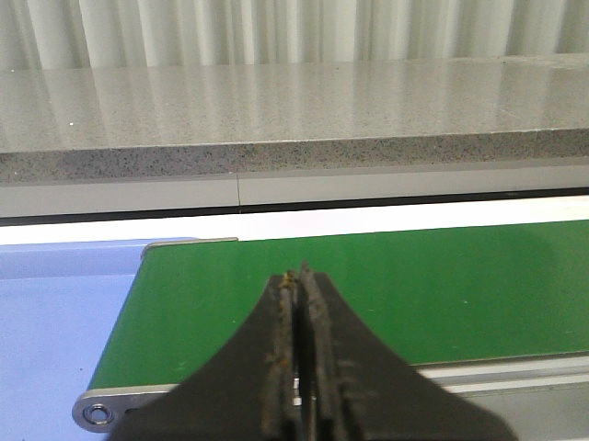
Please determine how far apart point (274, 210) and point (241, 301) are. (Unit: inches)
11.2 inches
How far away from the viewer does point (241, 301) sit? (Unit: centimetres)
30.9 centimetres
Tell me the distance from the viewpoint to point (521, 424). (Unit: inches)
11.2 inches
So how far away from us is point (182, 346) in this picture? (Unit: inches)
10.7 inches
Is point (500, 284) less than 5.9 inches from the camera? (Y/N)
N
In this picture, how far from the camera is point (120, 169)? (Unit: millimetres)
539 millimetres
